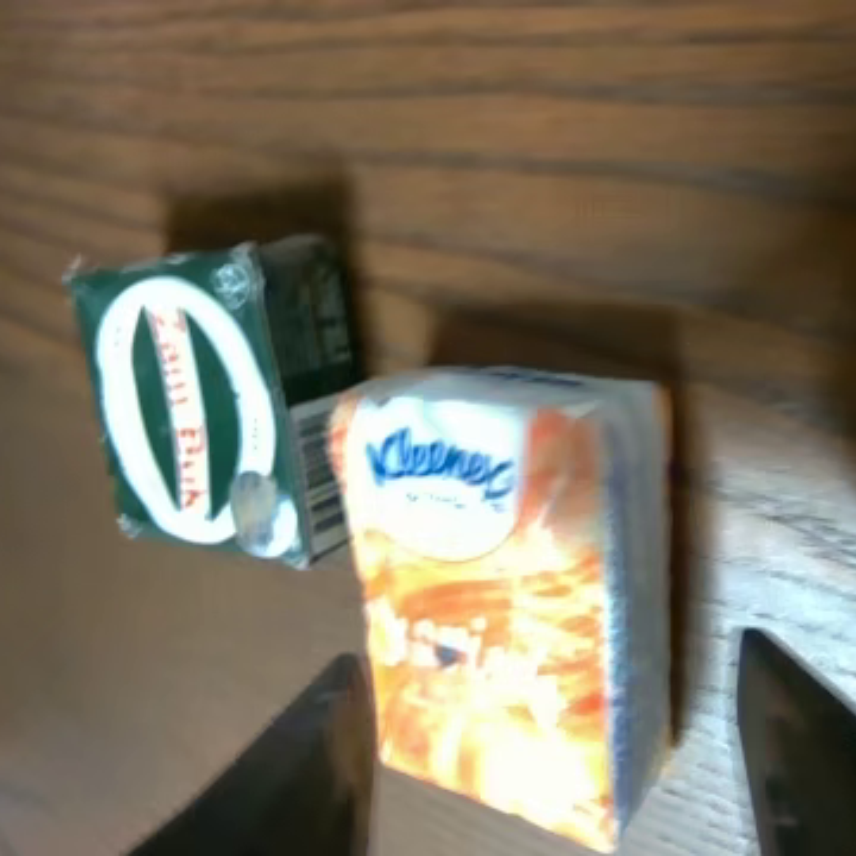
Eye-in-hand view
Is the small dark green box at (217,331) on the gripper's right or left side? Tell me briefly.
Left, as far as I can tell.
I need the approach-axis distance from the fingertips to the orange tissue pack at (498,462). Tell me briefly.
Looks like 29 mm.
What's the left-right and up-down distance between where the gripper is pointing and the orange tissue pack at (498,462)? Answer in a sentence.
I'd say 5 mm to the left and 19 mm up.
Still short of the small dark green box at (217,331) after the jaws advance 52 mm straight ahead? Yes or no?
Yes.
